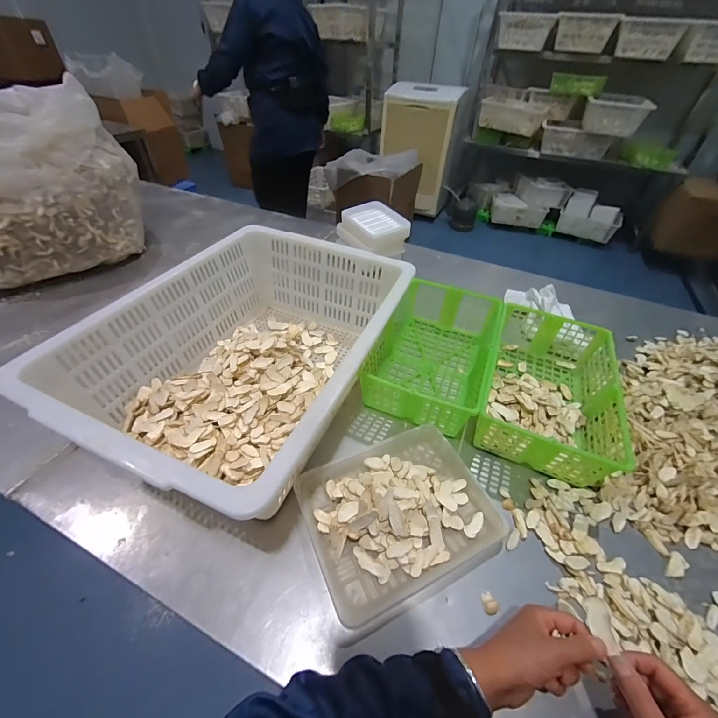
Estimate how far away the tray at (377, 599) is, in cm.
47.5
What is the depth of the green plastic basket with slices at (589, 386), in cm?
62.8
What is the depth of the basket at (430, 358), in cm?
67.0
